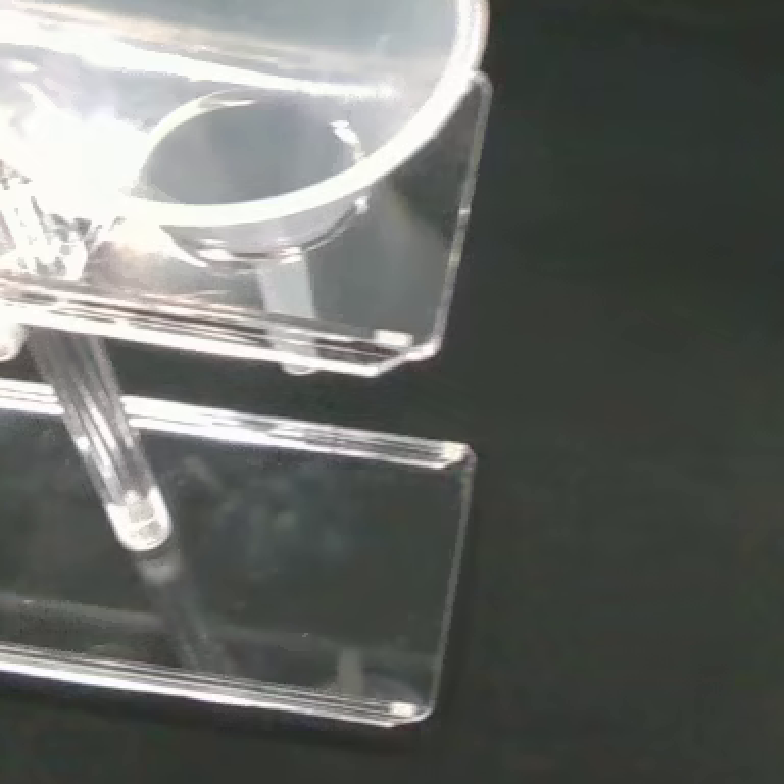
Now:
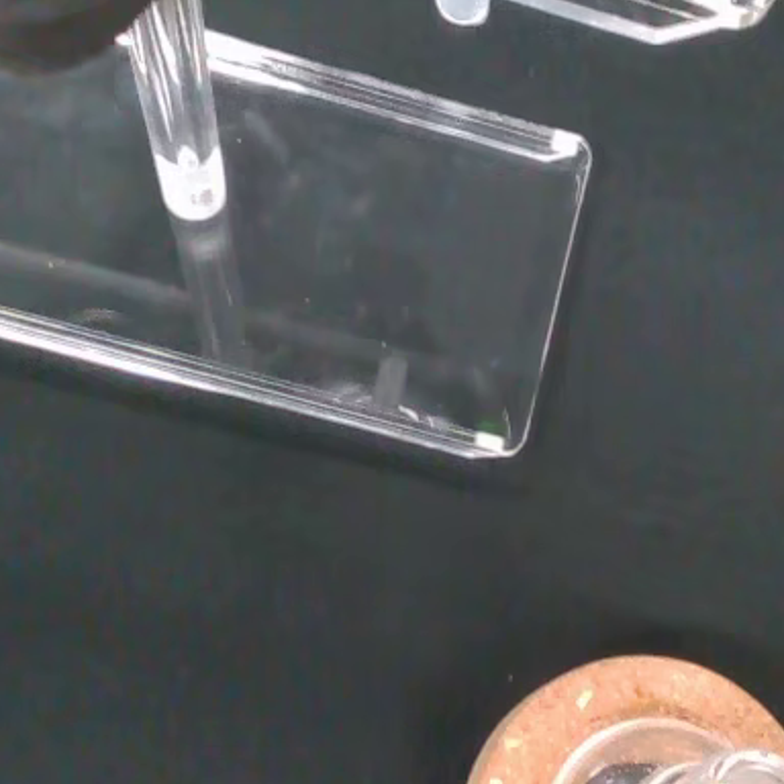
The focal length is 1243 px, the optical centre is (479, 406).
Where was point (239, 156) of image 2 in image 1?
[182, 493]
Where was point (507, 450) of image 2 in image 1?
[417, 715]
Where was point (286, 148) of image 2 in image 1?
[223, 483]
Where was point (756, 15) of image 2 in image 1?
[430, 351]
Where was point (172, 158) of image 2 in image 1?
[117, 501]
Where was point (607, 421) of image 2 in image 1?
[505, 680]
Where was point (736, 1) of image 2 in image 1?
[414, 342]
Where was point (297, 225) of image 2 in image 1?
[232, 545]
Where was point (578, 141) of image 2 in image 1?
[463, 449]
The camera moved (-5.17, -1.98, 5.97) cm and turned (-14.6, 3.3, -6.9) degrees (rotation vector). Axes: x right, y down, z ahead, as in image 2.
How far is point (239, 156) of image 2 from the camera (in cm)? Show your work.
Match in image 1: (182, 493)
Lens distortion: small
With the camera's turn undone = (182, 493) rotated by (14.6, -3.3, 6.9) degrees = (110, 130)
Shift in x = 110 - 239 = -129 px
Pixels from centre = 110 - 479 = -369 px
Depth = (focal length × move right - pixels from centre × move ahead) / shift = (1243 × (-5.17) - (-369) × 5.97) / (-129) = (-6426.31 - (-2202.93)) / (-129) = -4223.38 / (-129) = 32.7 cm
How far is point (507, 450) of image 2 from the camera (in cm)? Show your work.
Match in image 1: (417, 715)
Lens distortion: small
With the camera's turn undone = (417, 715) rotated by (14.6, -3.3, 6.9) degrees = (331, 380)
Shift in x = 331 - 507 = -176 px
Pixels from centre = 331 - 479 = -148 px
Depth = (focal length × move right - pixels from centre × move ahead) / shift = (1243 × (-5.17) - (-148) × 5.97) / (-176) = (-6426.31 - (-883.56)) / (-176) = -5542.75 / (-176) = 31.5 cm
